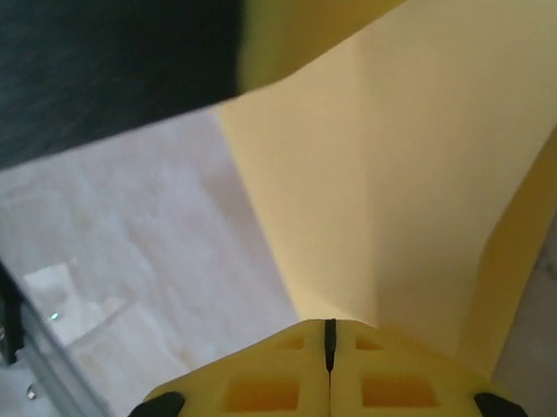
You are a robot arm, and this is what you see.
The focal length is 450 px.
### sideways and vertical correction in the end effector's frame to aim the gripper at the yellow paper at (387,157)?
Right: 1.1 centimeters, up: 3.5 centimeters.

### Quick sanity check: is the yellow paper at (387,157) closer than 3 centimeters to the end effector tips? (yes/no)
No.

